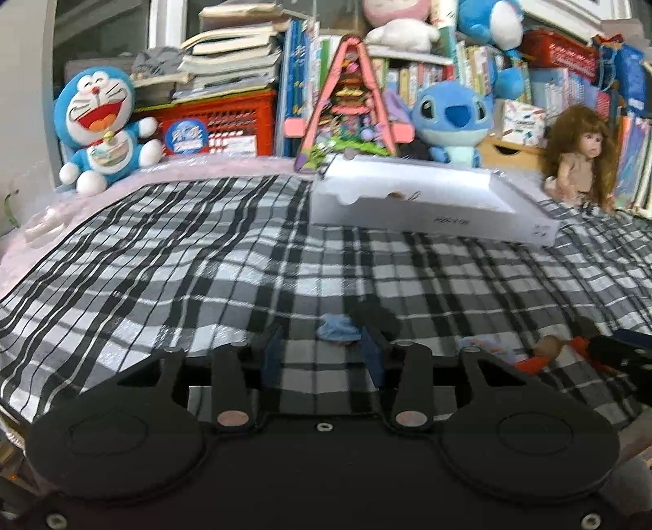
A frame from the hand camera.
point (499, 102) further than 32 centimeters from cam
Answer:
Yes
How far away does point (413, 33) sit from the point where this was shot?
Answer:
51.3 centimeters
distance from point (433, 149) to point (499, 102)?
Answer:
25.1 centimeters
How far away from the viewer does point (104, 92) sit?
Answer:
37.2 centimeters
Point (284, 293) or point (542, 440), which one's closer?
Answer:
Point (542, 440)
How far would I have to move to get from point (104, 92) to point (542, 440) in a straight line?
Answer:
63.7 centimeters
Checking: how far is point (433, 149) from my camera right now?
Answer:
50.4 centimeters
